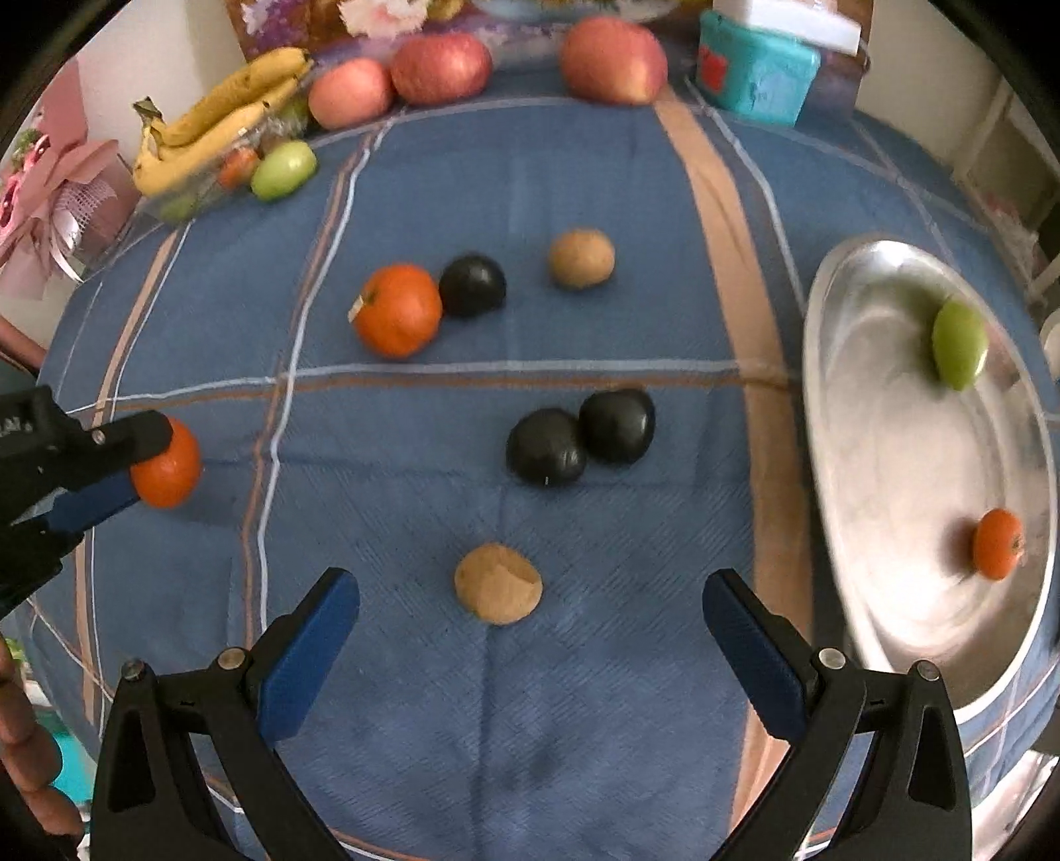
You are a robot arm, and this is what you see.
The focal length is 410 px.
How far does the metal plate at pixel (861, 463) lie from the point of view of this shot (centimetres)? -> 12.7 cm
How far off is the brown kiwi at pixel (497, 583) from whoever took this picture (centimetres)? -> 11.3 cm
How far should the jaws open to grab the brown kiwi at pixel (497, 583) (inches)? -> 1.0 in
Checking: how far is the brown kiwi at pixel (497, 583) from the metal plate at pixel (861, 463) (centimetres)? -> 15.1 cm
